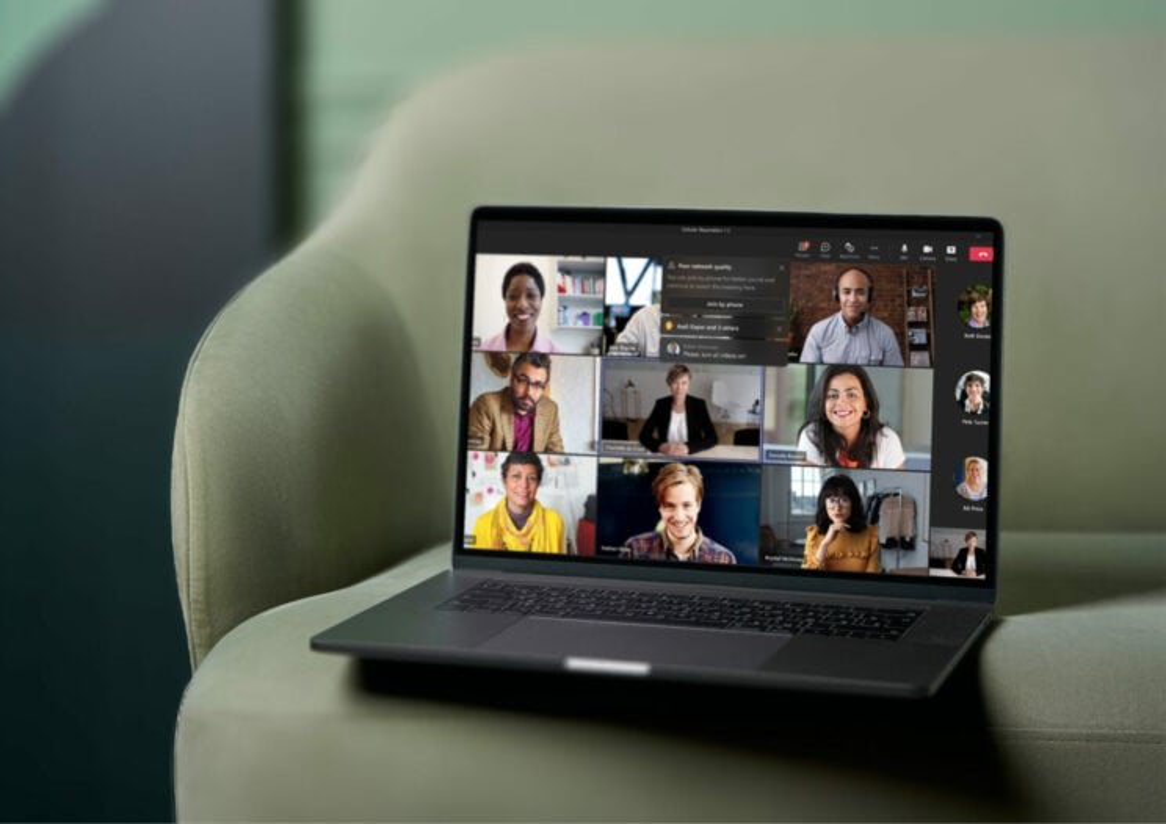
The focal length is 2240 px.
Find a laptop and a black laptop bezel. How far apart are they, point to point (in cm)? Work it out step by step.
Laptop: at (716, 451), depth ≈ 141.7 cm
Black laptop bezel: at (738, 572), depth ≈ 140.5 cm
Offset in the image plane ≈ 7.7 cm
Depth offset = 141.7 - 140.5 = 1.2 cm
Total distance = √(offset in the image plane² + depth offset²) = √(7.7² + 1.2²) = 7.8 cm
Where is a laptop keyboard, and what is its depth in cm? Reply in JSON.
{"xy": [684, 608], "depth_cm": 133.1}
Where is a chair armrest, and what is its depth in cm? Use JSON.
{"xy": [303, 445], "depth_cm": 150.2}
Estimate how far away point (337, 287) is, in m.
1.66
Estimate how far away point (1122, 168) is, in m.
1.75
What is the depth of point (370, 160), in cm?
184.2
